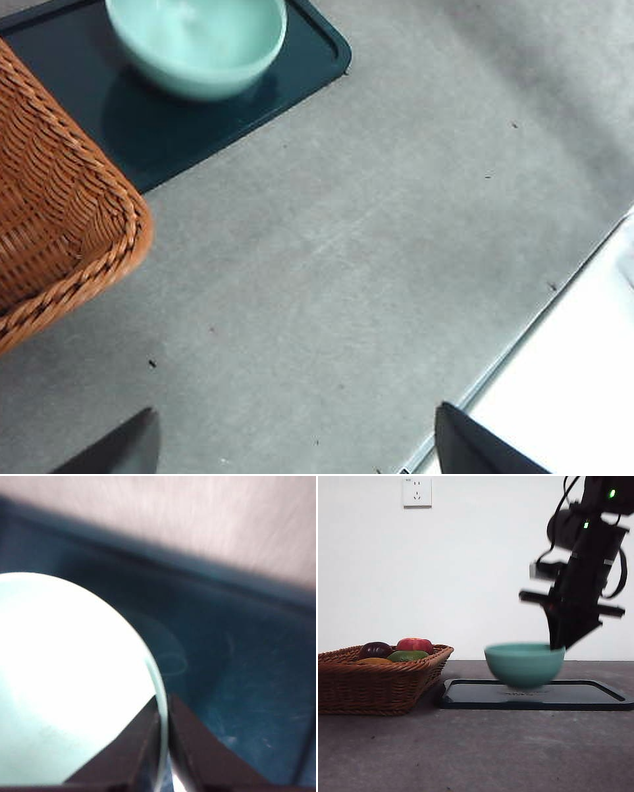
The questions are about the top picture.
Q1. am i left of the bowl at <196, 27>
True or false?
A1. False

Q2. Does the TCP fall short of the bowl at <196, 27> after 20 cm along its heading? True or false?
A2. True

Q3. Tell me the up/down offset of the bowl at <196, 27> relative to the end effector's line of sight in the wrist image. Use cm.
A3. up by 9.8

